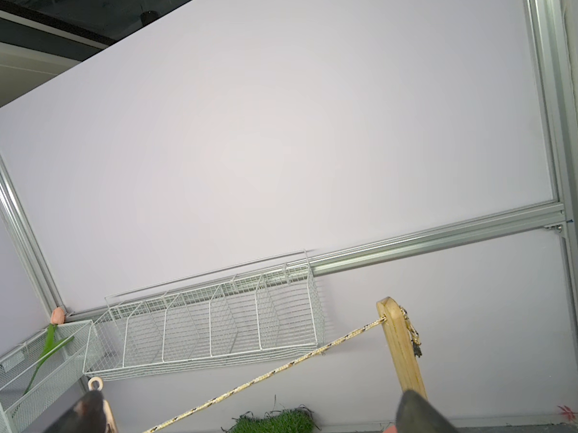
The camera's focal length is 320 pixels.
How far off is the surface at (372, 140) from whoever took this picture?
Roughly 619 mm from the viewpoint.
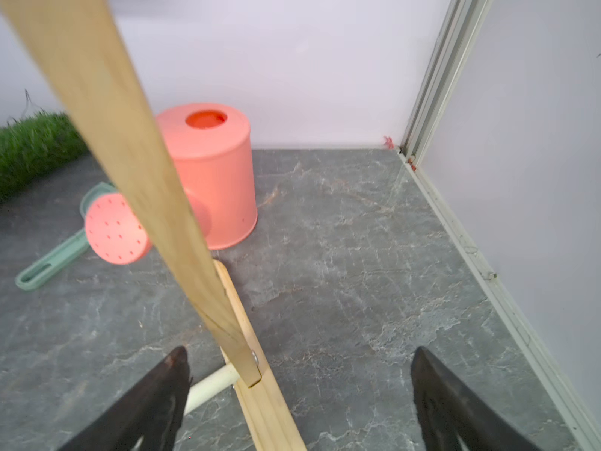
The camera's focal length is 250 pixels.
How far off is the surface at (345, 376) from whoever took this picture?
Roughly 214 mm from the viewpoint.
